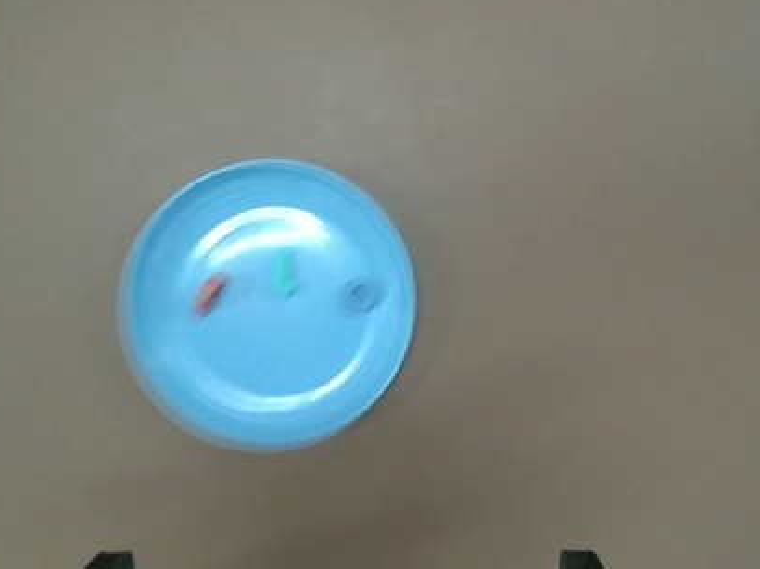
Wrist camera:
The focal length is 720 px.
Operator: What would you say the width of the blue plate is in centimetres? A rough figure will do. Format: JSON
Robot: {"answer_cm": 20}
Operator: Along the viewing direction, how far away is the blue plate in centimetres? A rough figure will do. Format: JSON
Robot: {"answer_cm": 52}
